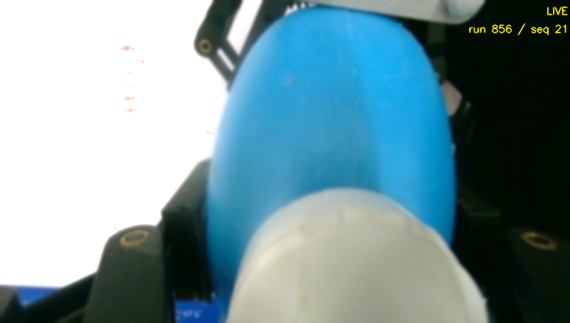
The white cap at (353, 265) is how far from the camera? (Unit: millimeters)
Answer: ~52 millimeters
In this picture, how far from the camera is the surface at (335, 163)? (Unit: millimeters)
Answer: ~69 millimeters
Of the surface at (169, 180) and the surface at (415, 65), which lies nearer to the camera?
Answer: The surface at (415, 65)
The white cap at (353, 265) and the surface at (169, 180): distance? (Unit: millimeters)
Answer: ~288 millimeters
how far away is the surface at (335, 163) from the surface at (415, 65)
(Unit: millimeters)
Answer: ~35 millimeters
